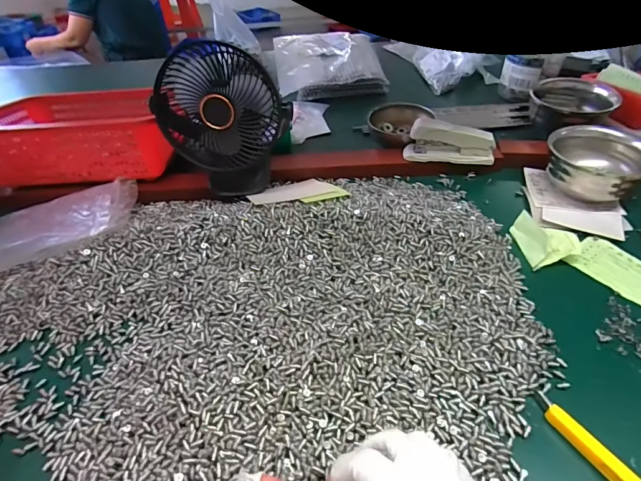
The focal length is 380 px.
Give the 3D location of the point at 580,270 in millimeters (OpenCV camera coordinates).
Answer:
(293, 34, 433)

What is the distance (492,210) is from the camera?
513mm

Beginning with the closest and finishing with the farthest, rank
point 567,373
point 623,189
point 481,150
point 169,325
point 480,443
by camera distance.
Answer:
point 480,443, point 567,373, point 169,325, point 623,189, point 481,150

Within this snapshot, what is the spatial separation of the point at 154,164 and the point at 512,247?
48.7cm

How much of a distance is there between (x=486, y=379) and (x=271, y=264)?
24.5 centimetres

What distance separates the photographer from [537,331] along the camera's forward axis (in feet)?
1.23

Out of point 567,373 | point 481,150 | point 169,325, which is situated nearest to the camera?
point 567,373

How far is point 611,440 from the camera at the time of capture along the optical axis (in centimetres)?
30.5

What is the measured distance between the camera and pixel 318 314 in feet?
1.30

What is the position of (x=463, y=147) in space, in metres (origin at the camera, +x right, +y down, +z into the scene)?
(0.205, -0.133, 0.552)

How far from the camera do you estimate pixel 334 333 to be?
0.38m

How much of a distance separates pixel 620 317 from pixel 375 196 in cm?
29.1

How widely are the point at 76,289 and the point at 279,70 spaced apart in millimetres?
629

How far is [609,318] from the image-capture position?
0.38 metres

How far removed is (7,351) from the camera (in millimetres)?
393

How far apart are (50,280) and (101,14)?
6.736 feet

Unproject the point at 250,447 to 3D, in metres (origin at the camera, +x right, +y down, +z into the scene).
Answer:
(-0.055, 0.162, 0.301)

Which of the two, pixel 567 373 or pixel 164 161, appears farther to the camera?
pixel 164 161

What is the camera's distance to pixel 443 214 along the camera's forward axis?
0.48 metres

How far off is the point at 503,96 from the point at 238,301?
2.221 feet

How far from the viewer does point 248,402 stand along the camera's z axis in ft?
1.07

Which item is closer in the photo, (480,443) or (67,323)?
(480,443)

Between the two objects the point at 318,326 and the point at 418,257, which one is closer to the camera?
the point at 318,326
